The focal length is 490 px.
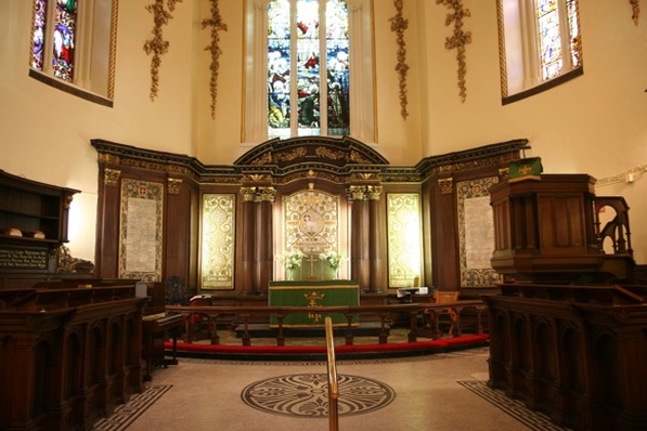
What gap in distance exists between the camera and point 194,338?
1061 cm

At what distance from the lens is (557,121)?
37.5 ft

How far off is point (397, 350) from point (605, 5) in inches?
320

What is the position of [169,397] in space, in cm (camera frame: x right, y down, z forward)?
(-184, 218, 588)

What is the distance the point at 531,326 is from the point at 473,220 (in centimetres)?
751

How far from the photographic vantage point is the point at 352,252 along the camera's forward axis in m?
13.8

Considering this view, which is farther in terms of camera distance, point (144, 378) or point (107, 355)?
point (144, 378)

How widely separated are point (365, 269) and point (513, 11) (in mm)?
7989

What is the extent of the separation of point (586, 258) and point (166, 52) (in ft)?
38.0

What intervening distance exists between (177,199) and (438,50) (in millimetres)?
8378

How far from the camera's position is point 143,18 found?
13.0 meters

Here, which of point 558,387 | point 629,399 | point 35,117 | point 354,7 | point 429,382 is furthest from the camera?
point 354,7

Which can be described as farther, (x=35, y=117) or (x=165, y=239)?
(x=165, y=239)

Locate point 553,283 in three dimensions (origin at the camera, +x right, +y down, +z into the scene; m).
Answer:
(3.00, 0.89, 6.51)

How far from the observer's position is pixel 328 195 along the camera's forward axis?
14163 millimetres

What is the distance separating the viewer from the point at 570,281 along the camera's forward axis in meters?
6.49

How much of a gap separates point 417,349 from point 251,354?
9.58 ft

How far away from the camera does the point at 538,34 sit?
12895 millimetres

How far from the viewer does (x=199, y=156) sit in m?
14.7

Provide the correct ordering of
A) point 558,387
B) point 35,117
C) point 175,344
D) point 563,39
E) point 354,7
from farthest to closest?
point 354,7
point 563,39
point 35,117
point 175,344
point 558,387

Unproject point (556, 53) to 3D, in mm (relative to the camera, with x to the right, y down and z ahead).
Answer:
(5789, -4028, 12297)

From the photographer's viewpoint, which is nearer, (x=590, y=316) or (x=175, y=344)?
(x=590, y=316)

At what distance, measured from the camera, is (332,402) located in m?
2.82
